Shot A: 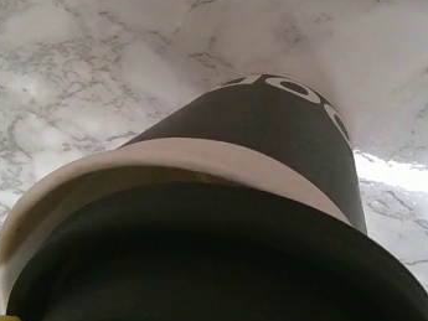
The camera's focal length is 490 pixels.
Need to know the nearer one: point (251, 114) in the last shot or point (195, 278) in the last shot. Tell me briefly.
The nearer one is point (195, 278) in the last shot.

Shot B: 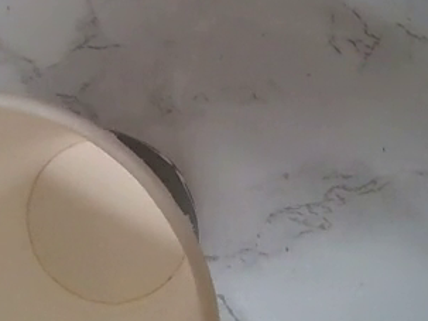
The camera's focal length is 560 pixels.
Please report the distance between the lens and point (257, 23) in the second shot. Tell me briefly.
Depth: 198 mm.

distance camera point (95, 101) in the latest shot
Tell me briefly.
About 202 mm.

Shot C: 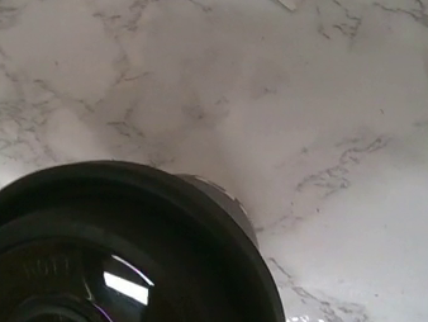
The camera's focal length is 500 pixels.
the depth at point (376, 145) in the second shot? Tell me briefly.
Approximately 201 mm.

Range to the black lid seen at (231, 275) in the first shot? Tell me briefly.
It's 71 mm away.

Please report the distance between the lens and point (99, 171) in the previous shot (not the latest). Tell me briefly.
It's about 197 mm away.

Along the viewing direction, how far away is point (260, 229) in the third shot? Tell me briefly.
It's roughly 222 mm from the lens.

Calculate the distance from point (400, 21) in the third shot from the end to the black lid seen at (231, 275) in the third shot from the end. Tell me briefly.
Roughly 130 mm.

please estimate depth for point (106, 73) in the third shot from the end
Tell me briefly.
Around 207 mm.

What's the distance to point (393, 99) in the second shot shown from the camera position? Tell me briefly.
Depth: 200 mm.

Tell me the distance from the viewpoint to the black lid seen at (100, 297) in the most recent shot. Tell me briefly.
The depth is 101 mm.

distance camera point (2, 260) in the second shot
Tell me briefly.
Point (2, 260) in the second shot sits about 174 mm away.

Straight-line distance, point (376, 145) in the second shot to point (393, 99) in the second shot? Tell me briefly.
That's roughly 17 mm.

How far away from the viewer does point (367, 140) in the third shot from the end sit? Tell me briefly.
Depth: 186 mm.

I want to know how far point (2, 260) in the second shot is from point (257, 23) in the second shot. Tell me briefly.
119 mm

